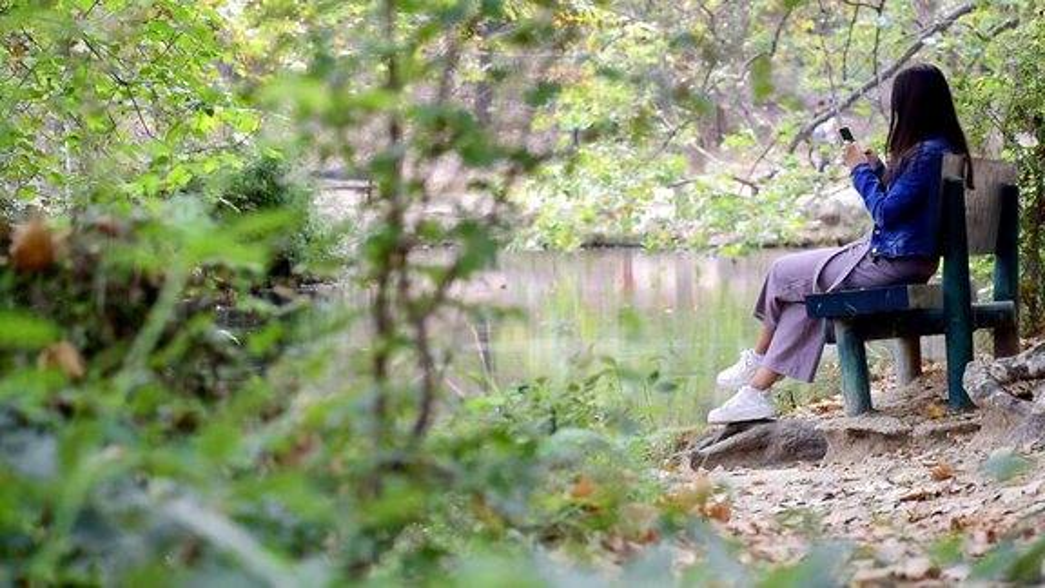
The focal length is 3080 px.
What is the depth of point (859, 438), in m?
12.266
